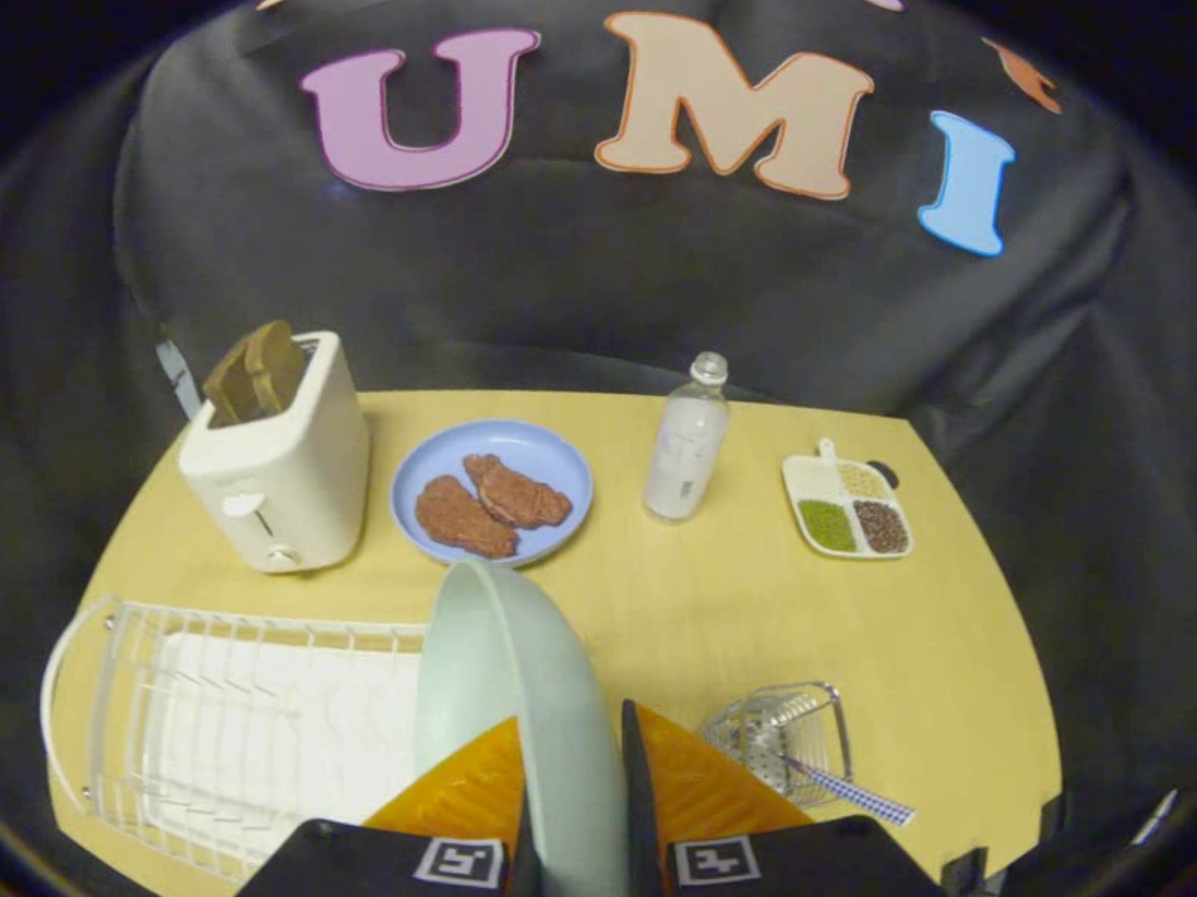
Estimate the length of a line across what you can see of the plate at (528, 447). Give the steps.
Real span ≈ 20.0 cm
Edge pixels: (390, 493), (591, 493)
Apparent span = 591 − 390 = 201 px
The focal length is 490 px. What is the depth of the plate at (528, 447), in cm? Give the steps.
Depth = focal length × real span ÷ apparent span = 490 × 20.0 ÷ 201 = 48.8 cm
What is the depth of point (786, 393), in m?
0.73
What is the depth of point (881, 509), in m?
0.51
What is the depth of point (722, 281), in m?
0.59
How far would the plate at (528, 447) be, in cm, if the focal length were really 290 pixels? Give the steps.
Depth = focal length × real span ÷ apparent span = 290 × 20.0 ÷ 201 = 28.9 cm
